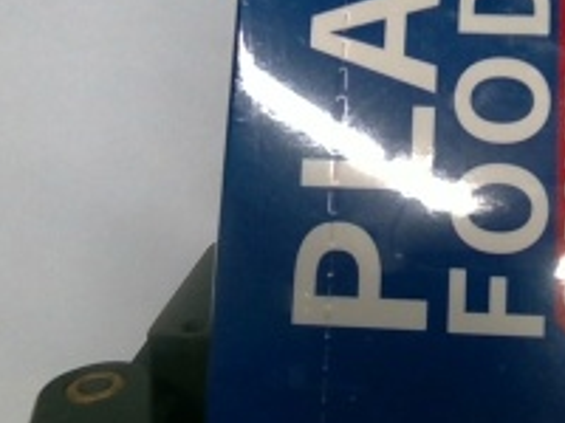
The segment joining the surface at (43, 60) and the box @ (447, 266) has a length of 4.4 inches.
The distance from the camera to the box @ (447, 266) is 2.2 inches.
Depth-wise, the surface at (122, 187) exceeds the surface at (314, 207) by 2.8 inches.
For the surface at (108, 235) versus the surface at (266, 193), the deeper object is the surface at (108, 235).
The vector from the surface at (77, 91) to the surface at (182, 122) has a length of 0.9 inches.
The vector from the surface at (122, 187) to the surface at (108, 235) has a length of 0.4 inches.
